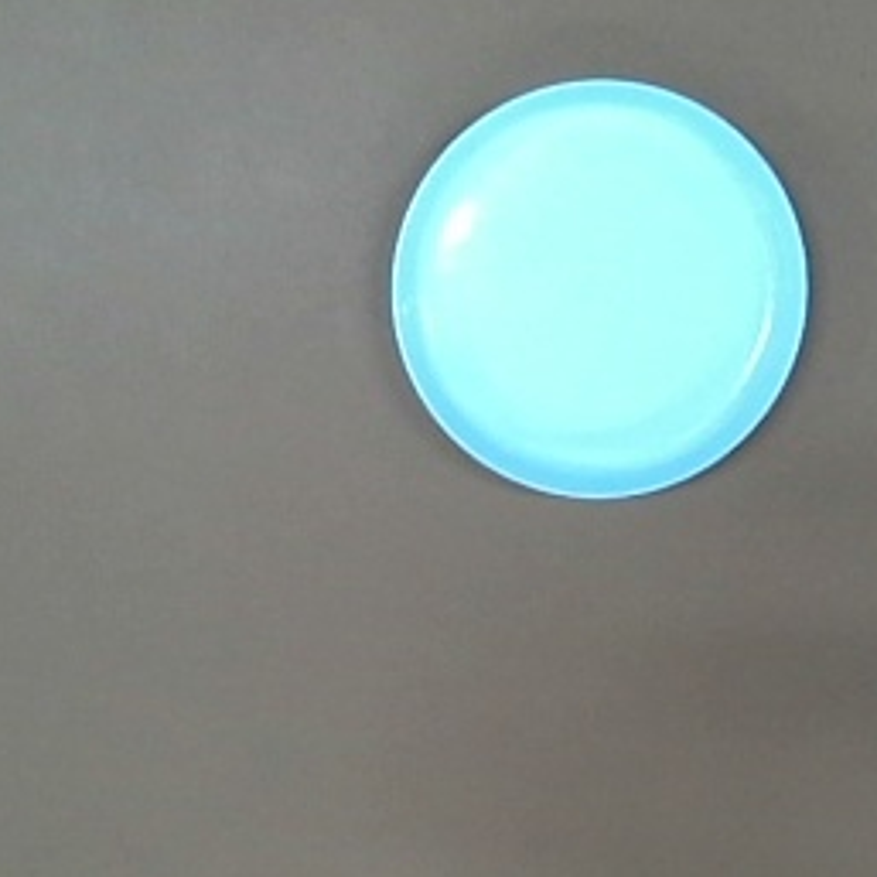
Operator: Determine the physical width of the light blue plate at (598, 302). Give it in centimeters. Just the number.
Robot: 18.6
